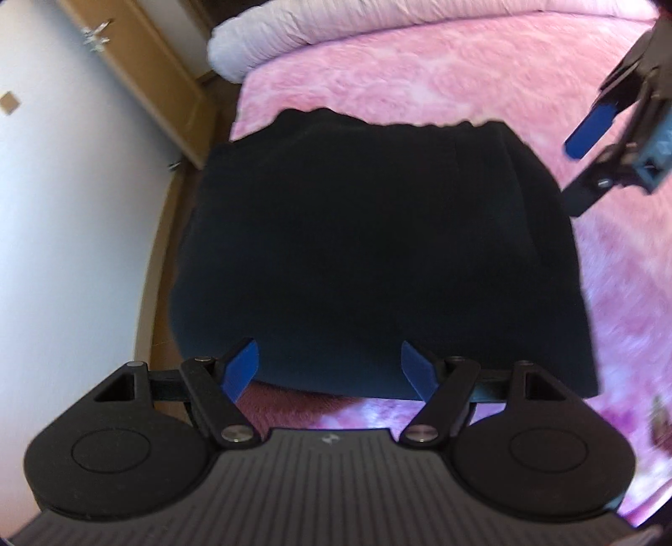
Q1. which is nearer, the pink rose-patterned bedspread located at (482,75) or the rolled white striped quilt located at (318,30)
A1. The pink rose-patterned bedspread sits closer.

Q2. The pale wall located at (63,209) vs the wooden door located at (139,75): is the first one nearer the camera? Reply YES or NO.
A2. YES

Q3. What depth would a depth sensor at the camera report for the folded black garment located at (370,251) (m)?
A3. The depth is 0.224 metres.

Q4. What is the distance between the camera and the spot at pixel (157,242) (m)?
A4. The camera is 1.284 metres from the spot at pixel (157,242).

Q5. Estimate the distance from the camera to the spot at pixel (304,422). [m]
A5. 0.202 metres, roughly.

